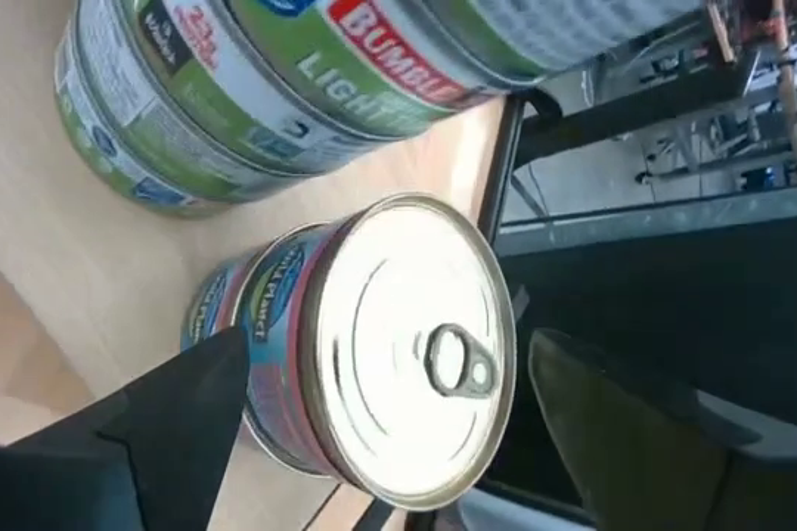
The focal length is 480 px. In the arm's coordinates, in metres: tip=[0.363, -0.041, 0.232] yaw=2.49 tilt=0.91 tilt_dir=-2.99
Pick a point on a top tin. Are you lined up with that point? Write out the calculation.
Top tin: pixel (388, 354)
Going straight down, the gripper lands at: (360, 353)
Gap right in the image ~ 0.009 m
Gap up in the image ~ -0.001 m
Image right, in the arm's axes = (cos(yaw), sin(yaw)) = (cos(2.49), sin(2.49)) = (-0.795, 0.606)
Image up, in the arm's axes = (-sin(yaw), cos(yaw)) = (-0.606, -0.795)
Move = gap right * image right + gap up * image up = 0.009 * (-0.795, 0.606) + (-0.001) * (-0.606, -0.795) = (-0.007, 0.006) m
Goal = tip + move = (0.363, -0.041) + (-0.007, 0.006) = (0.356, -0.035) m
Distance to move = sqrt((-0.007)**2 + 0.006**2) = 0.009 m
Lined up (within 0.02 m)? 0.009 < 0.02, so yes
